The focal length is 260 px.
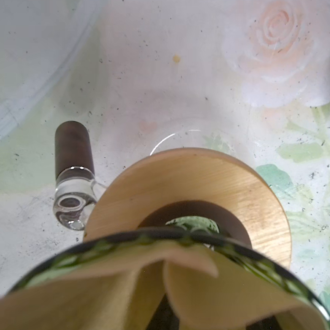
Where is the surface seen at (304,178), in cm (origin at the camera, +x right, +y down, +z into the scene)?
(13.7, 1.2, 23.0)

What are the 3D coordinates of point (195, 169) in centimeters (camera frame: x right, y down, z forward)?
(1.4, 0.2, 11.2)

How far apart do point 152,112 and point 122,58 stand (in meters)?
0.046

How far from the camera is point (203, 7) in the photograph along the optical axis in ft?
0.656

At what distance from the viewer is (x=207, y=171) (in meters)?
0.111

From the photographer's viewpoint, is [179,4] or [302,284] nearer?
[302,284]

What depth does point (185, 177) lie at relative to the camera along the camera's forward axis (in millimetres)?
113

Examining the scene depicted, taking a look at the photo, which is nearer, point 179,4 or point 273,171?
point 179,4

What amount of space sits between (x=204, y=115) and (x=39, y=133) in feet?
0.464

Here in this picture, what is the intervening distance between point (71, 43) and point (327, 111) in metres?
0.225

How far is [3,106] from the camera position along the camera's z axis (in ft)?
0.790

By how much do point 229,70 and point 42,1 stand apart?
15.0cm

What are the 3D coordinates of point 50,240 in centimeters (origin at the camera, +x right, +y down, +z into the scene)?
(-10.5, 6.7, 27.4)

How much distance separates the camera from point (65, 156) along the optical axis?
166mm

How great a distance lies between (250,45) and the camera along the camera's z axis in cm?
20.3

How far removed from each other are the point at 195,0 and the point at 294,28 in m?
0.085

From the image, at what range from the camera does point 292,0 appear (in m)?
0.190

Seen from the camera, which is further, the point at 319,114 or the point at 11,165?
the point at 11,165

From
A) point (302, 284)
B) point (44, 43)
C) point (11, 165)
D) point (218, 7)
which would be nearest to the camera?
point (302, 284)

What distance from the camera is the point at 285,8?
0.629 ft

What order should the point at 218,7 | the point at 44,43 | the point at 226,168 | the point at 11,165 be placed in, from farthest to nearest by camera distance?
the point at 11,165
the point at 44,43
the point at 218,7
the point at 226,168

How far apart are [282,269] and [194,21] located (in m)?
0.197

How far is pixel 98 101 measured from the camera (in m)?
0.231
